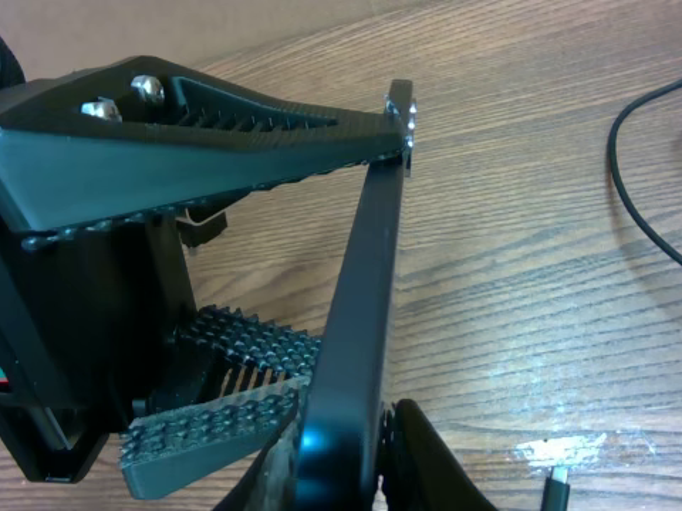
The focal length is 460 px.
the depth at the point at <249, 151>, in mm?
93 mm or so.
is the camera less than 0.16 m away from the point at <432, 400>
No.
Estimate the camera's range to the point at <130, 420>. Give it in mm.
138 mm.
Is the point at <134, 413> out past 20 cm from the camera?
No.
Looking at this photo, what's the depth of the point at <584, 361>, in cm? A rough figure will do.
About 27 cm from the camera.
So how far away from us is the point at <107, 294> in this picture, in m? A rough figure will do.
It's about 0.13 m away.
